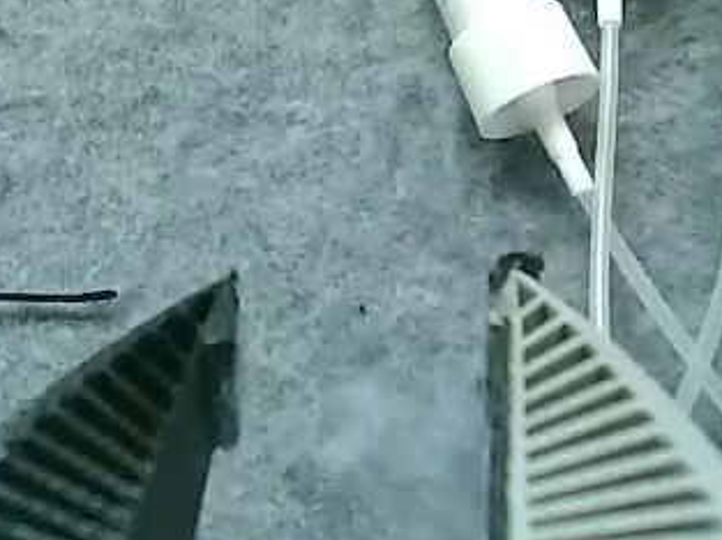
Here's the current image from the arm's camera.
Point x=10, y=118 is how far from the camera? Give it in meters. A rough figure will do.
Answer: roughly 0.21 m
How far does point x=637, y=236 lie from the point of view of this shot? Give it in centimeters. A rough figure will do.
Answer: roughly 19 cm
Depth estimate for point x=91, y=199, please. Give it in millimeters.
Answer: roughly 207 mm
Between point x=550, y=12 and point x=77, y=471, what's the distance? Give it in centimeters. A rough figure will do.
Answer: roughly 12 cm
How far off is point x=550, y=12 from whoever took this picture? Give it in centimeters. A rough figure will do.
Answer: roughly 18 cm
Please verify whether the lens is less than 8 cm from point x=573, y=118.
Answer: no
